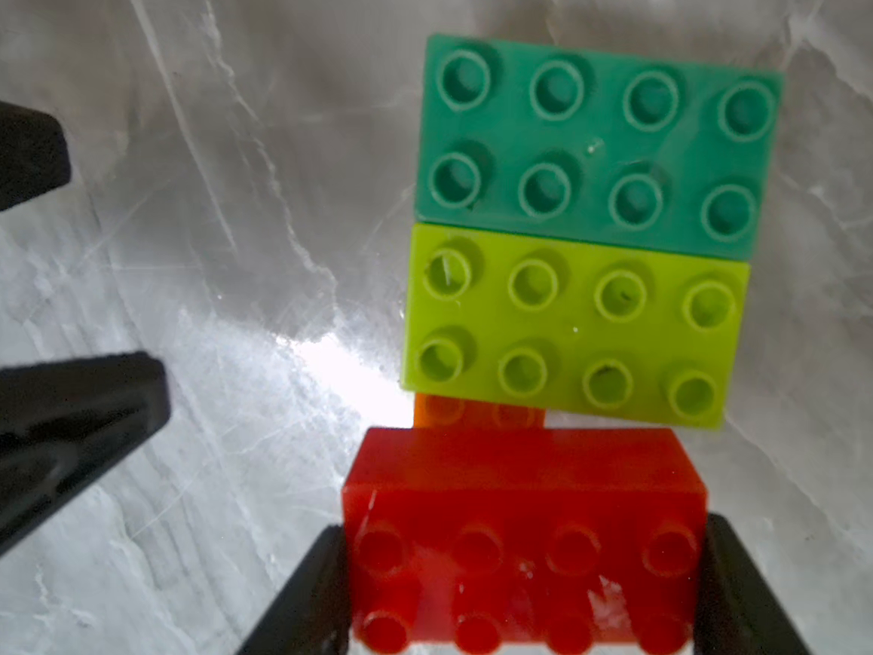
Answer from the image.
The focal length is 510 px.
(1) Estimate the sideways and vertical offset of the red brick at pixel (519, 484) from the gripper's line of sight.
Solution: right: 0.5 centimeters, up: 1.9 centimeters
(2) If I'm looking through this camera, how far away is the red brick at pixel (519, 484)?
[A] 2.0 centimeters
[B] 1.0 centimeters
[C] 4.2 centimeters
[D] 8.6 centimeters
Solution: [D] 8.6 centimeters
